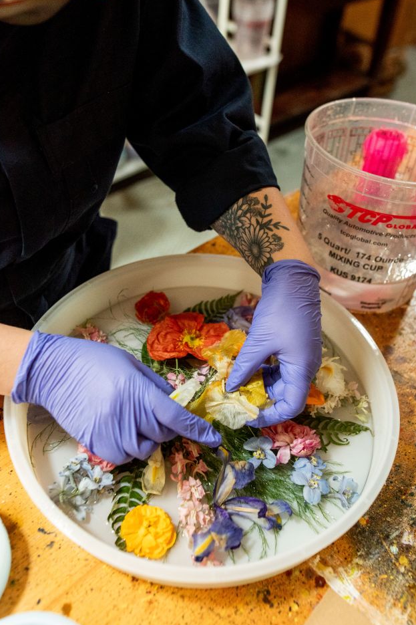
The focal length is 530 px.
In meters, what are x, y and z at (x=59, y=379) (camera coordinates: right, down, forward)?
(-0.18, 0.08, 0.65)

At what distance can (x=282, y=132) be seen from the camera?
3.07 meters

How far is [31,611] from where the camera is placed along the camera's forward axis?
20.6 inches

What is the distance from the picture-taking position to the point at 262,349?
725 millimetres

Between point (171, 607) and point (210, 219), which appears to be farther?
point (210, 219)

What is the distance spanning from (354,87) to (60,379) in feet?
10.4

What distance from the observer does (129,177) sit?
8.47ft

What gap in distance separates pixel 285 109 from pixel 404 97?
1.14 metres

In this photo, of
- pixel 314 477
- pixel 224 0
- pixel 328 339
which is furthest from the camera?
pixel 224 0

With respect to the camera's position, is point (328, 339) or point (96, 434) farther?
point (328, 339)

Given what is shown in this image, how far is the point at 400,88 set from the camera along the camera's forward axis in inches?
147

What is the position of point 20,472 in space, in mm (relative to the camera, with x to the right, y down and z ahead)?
(-207, 176, 598)

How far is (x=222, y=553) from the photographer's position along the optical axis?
60 cm

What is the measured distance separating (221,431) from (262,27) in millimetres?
2170

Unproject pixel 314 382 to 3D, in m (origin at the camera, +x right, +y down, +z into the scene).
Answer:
(0.16, 0.10, 0.78)

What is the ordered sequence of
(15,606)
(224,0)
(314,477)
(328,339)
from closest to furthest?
(15,606) < (314,477) < (328,339) < (224,0)

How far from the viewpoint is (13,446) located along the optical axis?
0.63 metres

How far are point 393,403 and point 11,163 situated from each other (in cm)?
59

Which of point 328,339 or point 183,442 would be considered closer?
point 183,442

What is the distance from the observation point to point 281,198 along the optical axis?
861 mm

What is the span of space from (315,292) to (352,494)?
286mm

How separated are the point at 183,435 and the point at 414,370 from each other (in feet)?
1.34

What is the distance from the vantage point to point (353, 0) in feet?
9.04
